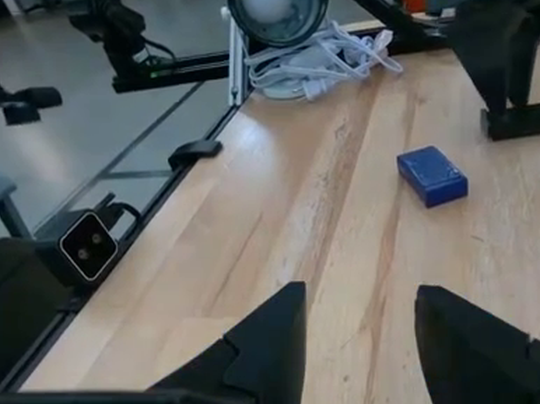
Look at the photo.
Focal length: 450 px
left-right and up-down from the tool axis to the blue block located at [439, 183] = 8.5 cm right / 3.9 cm down
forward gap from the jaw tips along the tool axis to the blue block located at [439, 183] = 23.7 cm
